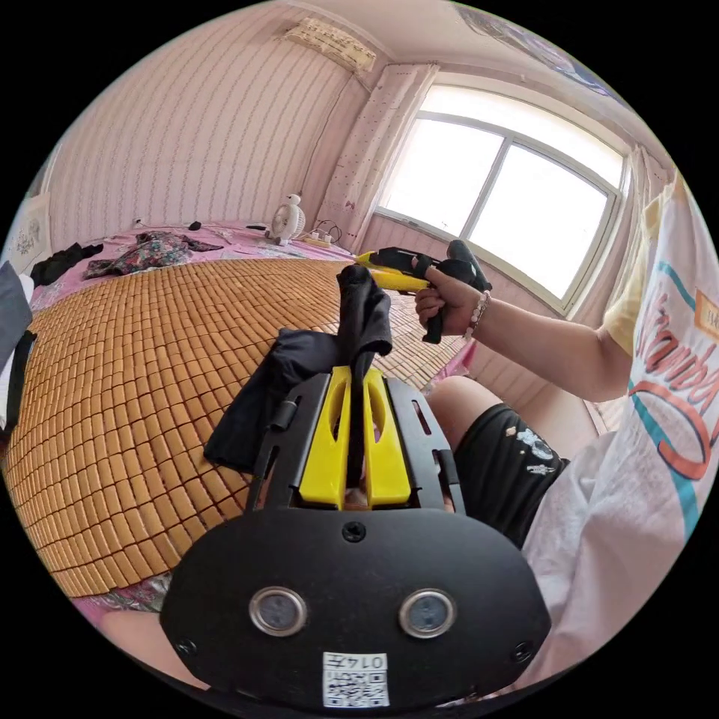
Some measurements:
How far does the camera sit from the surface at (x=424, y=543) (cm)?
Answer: 4.2 cm or so.
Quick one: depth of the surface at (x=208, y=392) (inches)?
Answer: Roughly 10.9 in from the viewpoint.
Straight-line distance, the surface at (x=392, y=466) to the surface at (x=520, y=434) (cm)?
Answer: Close to 32.7 cm.
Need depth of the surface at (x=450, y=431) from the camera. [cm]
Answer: Around 36.1 cm.
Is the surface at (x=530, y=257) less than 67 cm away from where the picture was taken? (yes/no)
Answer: No.
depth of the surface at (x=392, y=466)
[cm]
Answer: Roughly 6.9 cm from the viewpoint.
